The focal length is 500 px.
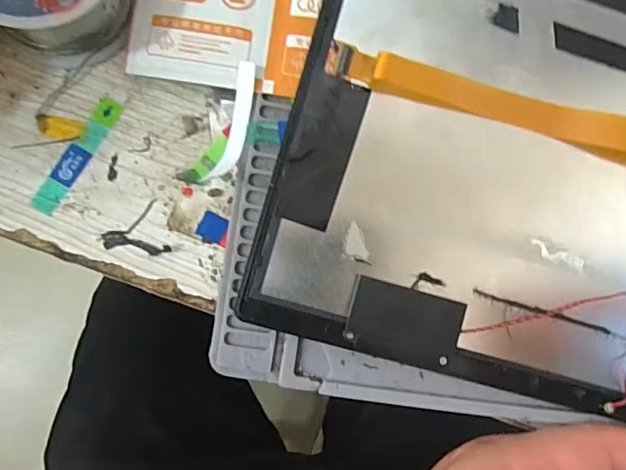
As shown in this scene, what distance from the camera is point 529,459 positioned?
0.163 metres

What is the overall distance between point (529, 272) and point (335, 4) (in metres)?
0.121

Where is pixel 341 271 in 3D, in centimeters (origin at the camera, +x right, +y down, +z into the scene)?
(1.0, 1.3, 17.7)

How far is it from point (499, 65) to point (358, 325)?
0.109 meters

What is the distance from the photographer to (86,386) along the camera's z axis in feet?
1.566

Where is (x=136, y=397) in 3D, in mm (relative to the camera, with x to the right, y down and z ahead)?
(-155, 145, 453)

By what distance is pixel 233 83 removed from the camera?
0.626 ft

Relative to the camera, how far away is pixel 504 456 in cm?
16.3

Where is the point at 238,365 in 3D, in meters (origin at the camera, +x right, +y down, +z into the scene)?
(-0.027, 0.049, 0.186)

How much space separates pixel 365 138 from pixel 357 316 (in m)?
0.064

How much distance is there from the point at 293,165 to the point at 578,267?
0.112 metres

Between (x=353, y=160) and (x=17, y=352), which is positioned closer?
(x=353, y=160)

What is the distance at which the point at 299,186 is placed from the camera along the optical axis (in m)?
0.179

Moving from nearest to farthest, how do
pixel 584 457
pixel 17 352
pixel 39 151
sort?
pixel 584 457 < pixel 39 151 < pixel 17 352

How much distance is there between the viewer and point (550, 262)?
180mm

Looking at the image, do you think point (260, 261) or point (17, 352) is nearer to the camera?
point (260, 261)

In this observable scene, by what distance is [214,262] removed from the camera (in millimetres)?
190

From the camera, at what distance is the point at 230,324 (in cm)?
18.5

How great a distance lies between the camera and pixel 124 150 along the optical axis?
0.194 metres

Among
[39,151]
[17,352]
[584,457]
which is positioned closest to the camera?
[584,457]

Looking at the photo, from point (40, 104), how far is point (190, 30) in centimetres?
6.2

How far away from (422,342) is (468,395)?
0.030 metres

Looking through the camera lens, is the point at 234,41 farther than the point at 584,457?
Yes
